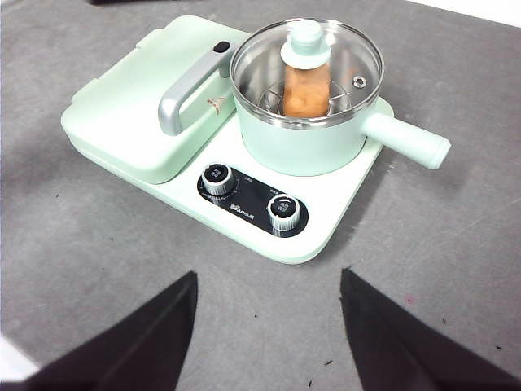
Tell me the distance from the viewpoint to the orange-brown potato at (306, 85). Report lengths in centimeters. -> 37.3 centimeters
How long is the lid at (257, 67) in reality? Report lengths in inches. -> 6.1 inches
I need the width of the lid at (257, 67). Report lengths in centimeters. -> 10.4 centimeters
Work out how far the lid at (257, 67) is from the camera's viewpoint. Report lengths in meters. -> 0.415 meters
